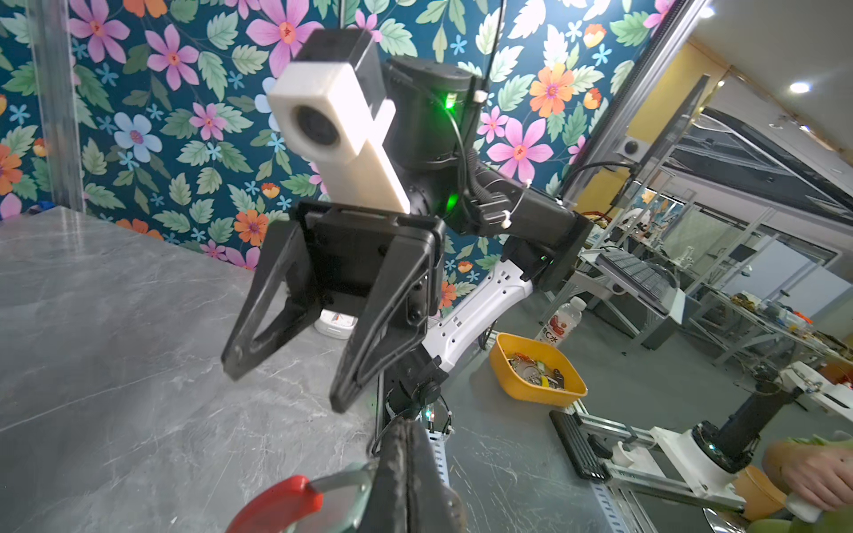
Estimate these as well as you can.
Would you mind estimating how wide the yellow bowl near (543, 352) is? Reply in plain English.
The breadth of the yellow bowl near (543, 352) is about 10.4 inches.

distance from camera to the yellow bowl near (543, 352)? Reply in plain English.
The camera sees the yellow bowl near (543, 352) at a depth of 33.6 inches.

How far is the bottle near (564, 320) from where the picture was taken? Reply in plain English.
The estimated depth of the bottle near (564, 320) from the camera is 34.8 inches.

